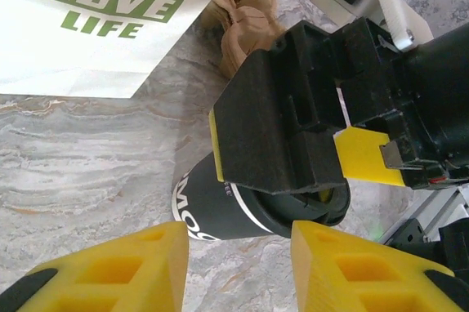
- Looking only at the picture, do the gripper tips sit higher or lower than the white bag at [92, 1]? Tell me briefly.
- In the picture, the gripper tips appear lower than the white bag at [92, 1].
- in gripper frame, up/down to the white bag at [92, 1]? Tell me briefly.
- Nudge it 2.1in up.
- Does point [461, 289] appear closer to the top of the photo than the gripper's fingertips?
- No.
